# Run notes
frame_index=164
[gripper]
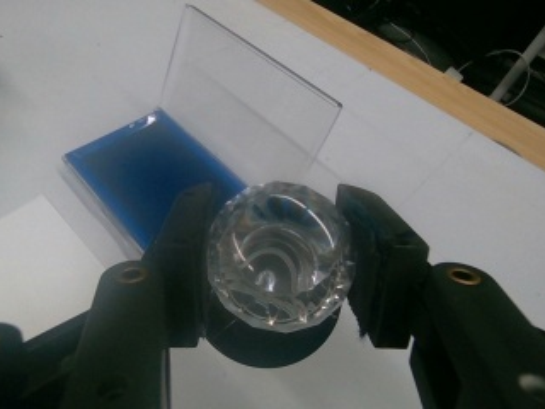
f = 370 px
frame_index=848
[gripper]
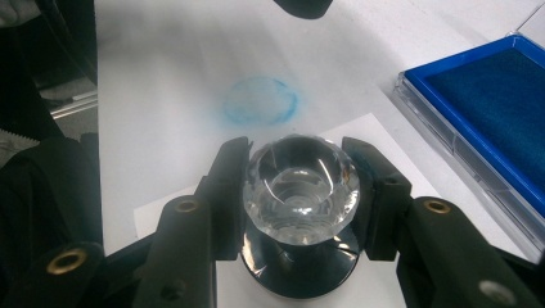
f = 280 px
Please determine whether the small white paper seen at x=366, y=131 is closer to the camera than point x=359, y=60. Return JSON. {"result": true}
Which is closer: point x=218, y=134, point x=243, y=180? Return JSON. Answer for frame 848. {"result": "point x=243, y=180"}
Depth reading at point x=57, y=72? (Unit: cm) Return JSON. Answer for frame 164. {"result_cm": 33}
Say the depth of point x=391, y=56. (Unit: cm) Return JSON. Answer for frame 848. {"result_cm": 20}
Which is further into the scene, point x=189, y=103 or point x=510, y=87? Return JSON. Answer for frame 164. {"result": "point x=510, y=87"}
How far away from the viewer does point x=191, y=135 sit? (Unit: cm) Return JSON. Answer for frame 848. {"result_cm": 17}
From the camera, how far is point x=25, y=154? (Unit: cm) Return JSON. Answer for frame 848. {"result_cm": 24}
